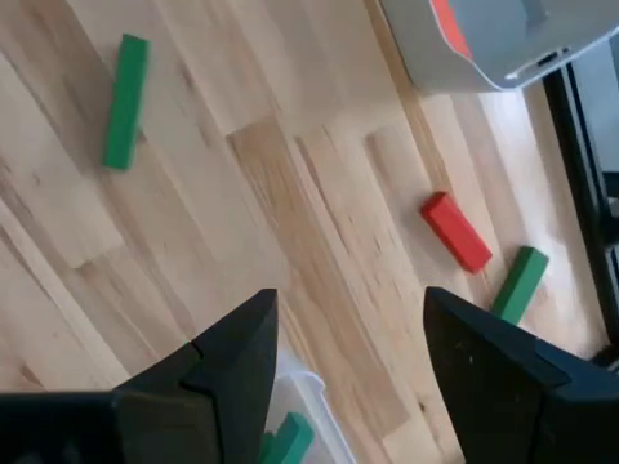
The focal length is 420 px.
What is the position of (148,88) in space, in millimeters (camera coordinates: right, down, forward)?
(-102, -91, 267)

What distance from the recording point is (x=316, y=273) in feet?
1.091

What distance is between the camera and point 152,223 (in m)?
0.282

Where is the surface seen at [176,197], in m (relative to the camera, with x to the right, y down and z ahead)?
(-0.090, -0.023, 0.284)

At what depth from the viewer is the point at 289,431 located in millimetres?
313

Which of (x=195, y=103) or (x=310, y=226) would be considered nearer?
(x=195, y=103)

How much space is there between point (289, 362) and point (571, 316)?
0.327m

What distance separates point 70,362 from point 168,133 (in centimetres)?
16.5

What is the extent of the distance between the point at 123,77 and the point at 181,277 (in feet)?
0.436

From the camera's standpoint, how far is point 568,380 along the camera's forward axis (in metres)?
0.060

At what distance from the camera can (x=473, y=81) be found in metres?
0.276

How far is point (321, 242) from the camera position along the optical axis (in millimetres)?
330

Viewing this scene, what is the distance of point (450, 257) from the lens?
14.92 inches

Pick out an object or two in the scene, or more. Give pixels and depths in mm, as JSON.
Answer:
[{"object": "red block", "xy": [457, 232], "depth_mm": 353}]

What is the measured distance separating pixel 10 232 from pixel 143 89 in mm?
118

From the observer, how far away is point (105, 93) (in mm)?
258

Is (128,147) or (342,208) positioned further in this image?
(342,208)

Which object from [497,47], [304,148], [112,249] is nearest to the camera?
[112,249]
